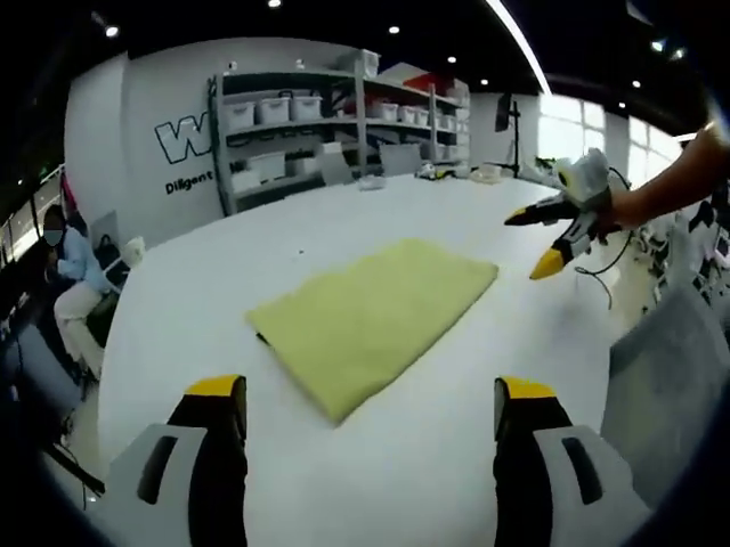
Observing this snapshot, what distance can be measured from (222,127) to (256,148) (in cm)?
82.8

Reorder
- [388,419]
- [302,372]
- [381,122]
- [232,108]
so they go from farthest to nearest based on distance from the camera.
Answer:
[381,122] > [232,108] > [302,372] > [388,419]

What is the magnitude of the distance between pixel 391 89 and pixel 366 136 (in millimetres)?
815

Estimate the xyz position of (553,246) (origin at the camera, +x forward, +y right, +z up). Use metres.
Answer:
(0.234, 0.225, 0.032)

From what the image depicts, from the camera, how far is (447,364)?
9.58 inches

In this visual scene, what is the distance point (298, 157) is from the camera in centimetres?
260.6

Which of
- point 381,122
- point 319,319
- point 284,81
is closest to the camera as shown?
point 319,319

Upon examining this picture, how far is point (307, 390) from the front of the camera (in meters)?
0.221

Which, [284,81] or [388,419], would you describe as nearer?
[388,419]

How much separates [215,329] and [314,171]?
7.479 feet

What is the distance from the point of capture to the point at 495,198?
3.048 ft

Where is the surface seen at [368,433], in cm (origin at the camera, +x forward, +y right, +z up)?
(17.9, -0.1, -14.1)

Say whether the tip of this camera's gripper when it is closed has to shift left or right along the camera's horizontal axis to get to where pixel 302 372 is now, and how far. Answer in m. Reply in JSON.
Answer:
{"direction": "left", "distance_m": 0.070}

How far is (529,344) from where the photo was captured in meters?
0.249

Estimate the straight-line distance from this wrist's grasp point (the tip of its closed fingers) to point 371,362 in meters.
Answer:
0.136

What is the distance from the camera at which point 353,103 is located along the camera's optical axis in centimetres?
264.8

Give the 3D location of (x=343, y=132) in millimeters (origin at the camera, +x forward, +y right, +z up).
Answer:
(2840, -348, 1872)

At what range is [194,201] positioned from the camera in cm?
190.9

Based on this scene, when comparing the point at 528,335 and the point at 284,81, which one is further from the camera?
the point at 284,81

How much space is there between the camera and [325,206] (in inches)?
33.28

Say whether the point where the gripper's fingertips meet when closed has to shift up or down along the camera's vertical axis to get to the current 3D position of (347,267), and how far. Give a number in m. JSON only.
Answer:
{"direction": "up", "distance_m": 0.061}

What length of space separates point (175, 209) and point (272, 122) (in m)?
1.279

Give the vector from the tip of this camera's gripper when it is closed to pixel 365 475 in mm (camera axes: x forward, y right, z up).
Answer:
(19, -1, -111)

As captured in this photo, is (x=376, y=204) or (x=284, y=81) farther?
(x=284, y=81)

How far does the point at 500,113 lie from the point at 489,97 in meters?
3.625

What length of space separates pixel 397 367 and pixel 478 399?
9.3cm

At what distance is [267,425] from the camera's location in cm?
18.1
